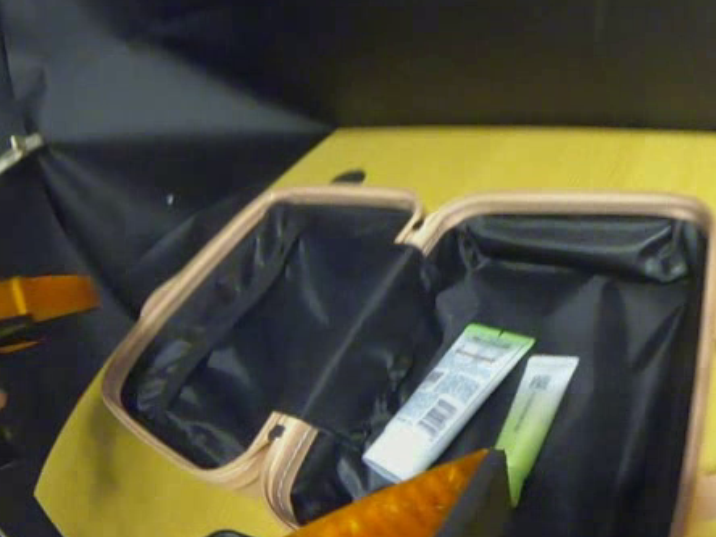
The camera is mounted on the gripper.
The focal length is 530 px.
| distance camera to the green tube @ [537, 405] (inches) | 11.8 |
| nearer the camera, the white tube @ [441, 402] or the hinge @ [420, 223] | white tube |
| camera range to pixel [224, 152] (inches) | 30.2 |
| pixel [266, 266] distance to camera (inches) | 19.3 |
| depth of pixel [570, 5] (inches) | 14.7 |
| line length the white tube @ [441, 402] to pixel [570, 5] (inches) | 15.1 |
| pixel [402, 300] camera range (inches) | 15.0 |
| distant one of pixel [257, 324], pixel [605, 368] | pixel [257, 324] |
